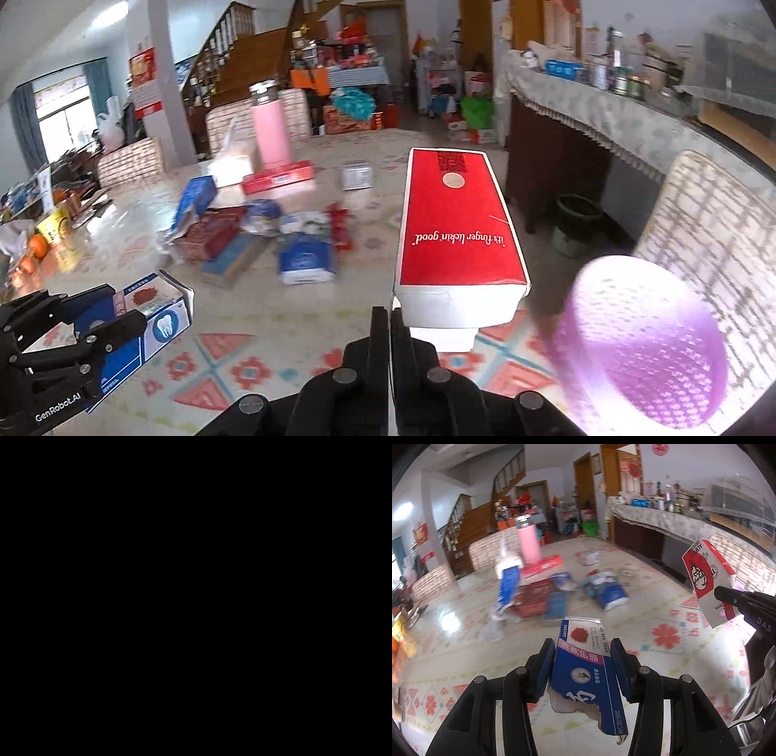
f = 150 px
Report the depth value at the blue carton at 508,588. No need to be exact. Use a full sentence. The blue carton at 508,588 has a depth from the camera of 29 cm.
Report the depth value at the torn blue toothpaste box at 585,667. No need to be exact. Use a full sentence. The torn blue toothpaste box at 585,667 has a depth from the camera of 9 cm.
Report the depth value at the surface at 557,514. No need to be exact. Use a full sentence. The surface at 557,514 has a depth from the camera of 351 cm.
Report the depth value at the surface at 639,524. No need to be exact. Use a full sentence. The surface at 639,524 has a depth from the camera of 122 cm.
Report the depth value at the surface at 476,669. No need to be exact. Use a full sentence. The surface at 476,669 has a depth from the camera of 20 cm.
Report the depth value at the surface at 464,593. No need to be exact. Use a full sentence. The surface at 464,593 has a depth from the camera of 44 cm.
